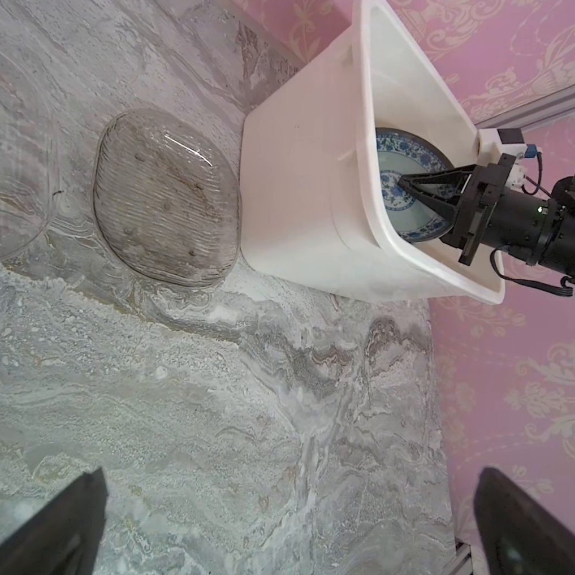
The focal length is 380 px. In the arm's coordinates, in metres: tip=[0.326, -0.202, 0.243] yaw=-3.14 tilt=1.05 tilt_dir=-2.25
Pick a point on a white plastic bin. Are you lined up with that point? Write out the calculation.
White plastic bin: pixel (322, 240)
Spot straight below the gripper: (16, 429)
Error right in the image ≈ 0.172 m
Error up in the image ≈ 0.137 m
Image right, in the arm's axes = (cos(yaw), sin(yaw)) = (cos(-3.14), sin(-3.14)) = (-1.000, -0.002)
Image up, in the arm's axes = (-sin(yaw), cos(yaw)) = (0.002, -1.000)
Move = error right · image right + error up · image up = 0.172 · (-1.000, -0.002) + 0.137 · (0.002, -1.000) = (-0.172, -0.137) m
Target = tip + move = (0.326, -0.202) + (-0.172, -0.137) = (0.154, -0.339) m
Distance to move = √((-0.172)² + (-0.137)²) = 0.220 m
Lined up (within 0.02 m)? 0.220 ≥ 0.02, so no
